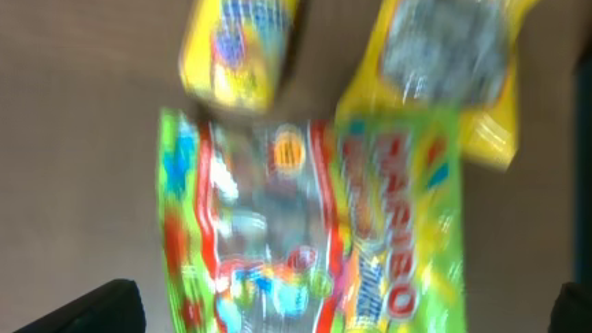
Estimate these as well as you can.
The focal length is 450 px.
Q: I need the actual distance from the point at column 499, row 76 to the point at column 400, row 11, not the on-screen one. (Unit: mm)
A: It's about 73 mm.
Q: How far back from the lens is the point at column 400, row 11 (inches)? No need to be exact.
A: The depth is 11 in.
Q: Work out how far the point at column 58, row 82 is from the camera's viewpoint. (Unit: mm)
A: The point at column 58, row 82 sits about 313 mm away.
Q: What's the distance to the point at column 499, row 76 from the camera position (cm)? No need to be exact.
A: Estimated at 26 cm.
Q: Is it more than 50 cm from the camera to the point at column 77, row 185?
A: No
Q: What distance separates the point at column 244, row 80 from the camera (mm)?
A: It's 250 mm away.
